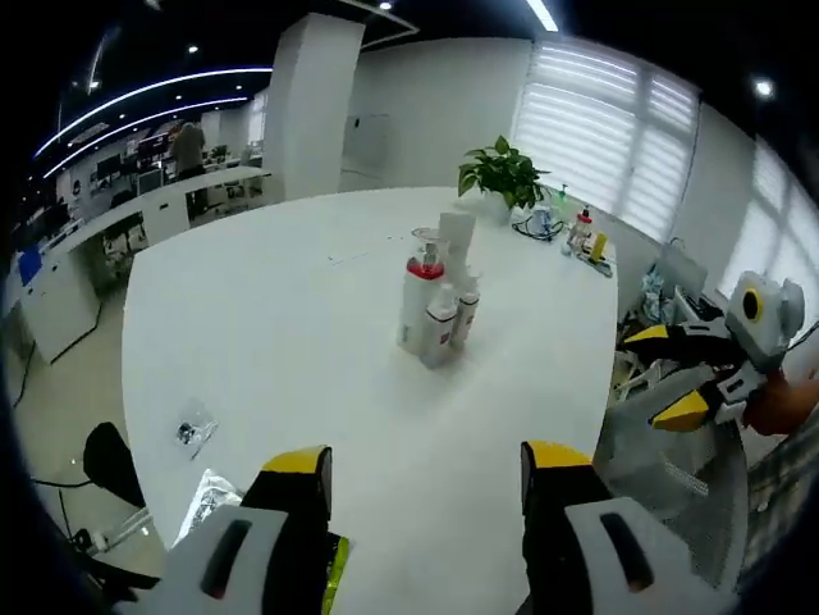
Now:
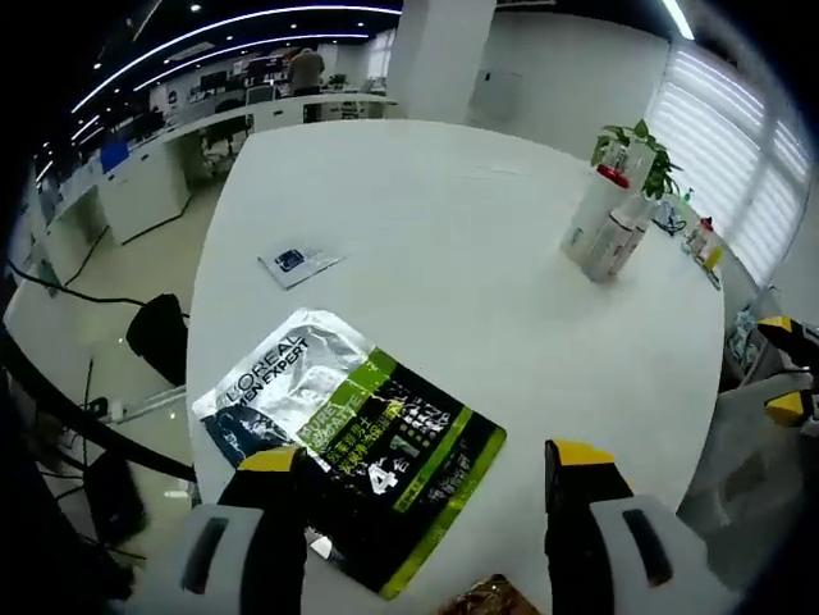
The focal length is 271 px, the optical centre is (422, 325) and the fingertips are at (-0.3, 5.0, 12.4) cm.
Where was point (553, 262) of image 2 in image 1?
[395, 359]
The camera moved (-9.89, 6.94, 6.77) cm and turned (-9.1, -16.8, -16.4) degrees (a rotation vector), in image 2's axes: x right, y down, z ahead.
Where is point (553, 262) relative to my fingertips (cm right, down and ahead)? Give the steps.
Match in image 1: (395, 359)
Lens distortion: too large to triangulate
Depth by eye ≈ 28.1 cm
Right of the camera ≈ 15.1 cm
Down from the camera ≈ -7.3 cm
From the fingertips = (right, down, depth) - fingertips = (15.1, -7.3, 28.1) - (-0.3, 5.0, 12.4) = (15.4, -12.3, 15.7) cm
Is that point where the fingertips would close? no
